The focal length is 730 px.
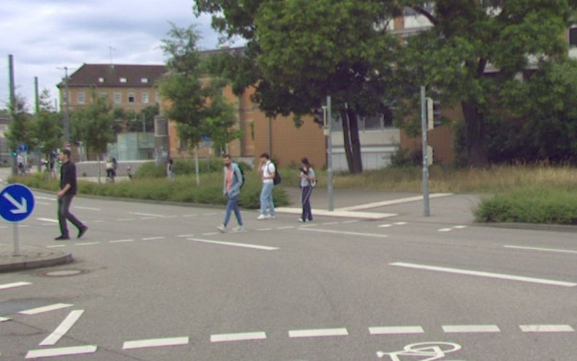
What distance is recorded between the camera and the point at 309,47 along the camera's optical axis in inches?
1094

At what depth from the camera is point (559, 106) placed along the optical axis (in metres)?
26.9

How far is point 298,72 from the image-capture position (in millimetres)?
28359

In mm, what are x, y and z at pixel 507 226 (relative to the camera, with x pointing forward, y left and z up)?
(16684, -5174, -1063)

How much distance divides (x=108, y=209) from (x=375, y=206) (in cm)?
1106

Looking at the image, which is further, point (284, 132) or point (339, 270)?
point (284, 132)

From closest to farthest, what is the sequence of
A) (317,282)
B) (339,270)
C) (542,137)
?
(317,282)
(339,270)
(542,137)

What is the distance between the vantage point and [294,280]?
10.1m

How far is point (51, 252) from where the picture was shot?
14.1 meters

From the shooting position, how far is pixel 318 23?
2797 centimetres

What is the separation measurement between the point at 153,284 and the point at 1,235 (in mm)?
9601

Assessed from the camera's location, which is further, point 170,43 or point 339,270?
point 170,43

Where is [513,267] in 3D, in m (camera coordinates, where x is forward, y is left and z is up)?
(10.70, -3.41, -1.29)

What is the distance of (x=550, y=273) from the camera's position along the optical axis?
33.0 feet

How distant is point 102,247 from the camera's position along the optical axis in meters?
15.2

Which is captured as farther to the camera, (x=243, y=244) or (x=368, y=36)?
(x=368, y=36)

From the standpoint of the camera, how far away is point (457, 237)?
15559 millimetres

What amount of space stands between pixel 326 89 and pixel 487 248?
18.0 metres

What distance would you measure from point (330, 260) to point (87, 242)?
6.48m

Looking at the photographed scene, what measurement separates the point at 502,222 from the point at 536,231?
1.07m

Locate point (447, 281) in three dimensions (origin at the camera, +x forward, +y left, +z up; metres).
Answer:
(9.58, -2.14, -1.31)

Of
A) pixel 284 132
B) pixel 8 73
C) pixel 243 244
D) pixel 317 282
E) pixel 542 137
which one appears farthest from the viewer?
pixel 8 73

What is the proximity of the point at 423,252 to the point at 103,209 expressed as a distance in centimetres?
1932
